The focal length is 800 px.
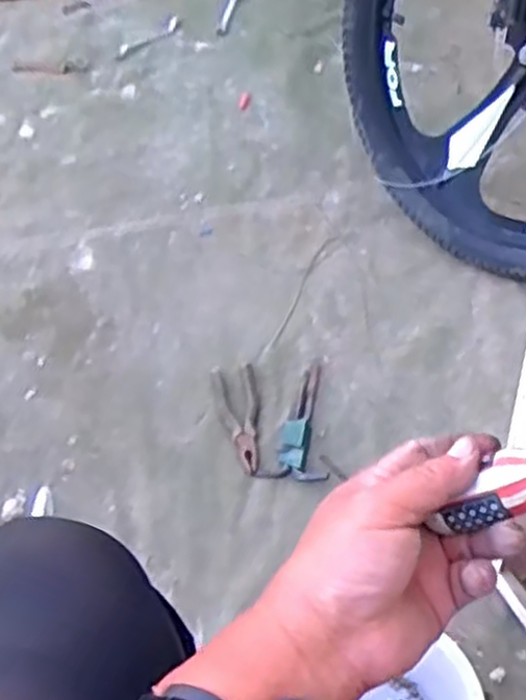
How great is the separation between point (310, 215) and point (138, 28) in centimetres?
54.1

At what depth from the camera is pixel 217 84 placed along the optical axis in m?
1.445

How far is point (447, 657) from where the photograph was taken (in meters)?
0.779

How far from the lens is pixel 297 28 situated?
57.78 inches

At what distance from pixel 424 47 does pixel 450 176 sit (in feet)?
1.314

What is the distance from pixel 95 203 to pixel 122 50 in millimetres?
331

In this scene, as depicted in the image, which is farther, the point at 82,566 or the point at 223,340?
the point at 223,340

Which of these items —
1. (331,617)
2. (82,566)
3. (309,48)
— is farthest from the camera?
(309,48)

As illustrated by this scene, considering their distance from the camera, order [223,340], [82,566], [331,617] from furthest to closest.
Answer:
[223,340] > [82,566] > [331,617]

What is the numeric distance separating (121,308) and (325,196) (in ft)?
1.148

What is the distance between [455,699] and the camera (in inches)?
29.84

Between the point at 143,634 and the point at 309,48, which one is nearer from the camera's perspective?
the point at 143,634

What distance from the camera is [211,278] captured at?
1.247 meters

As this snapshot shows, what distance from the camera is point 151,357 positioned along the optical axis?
1177 millimetres

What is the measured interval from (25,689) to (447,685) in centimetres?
47.1

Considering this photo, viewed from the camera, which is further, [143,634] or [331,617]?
[143,634]

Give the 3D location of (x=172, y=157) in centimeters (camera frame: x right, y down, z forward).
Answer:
(-13.1, -28.8, 136.3)

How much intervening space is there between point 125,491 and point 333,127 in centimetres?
66.1

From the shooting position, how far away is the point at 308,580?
13.54 inches

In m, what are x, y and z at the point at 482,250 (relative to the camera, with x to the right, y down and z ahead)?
(0.309, -0.134, 1.115)

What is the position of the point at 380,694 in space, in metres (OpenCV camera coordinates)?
(0.126, 0.374, 0.808)

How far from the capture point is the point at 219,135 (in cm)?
137.7

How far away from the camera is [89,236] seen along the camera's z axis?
1334mm
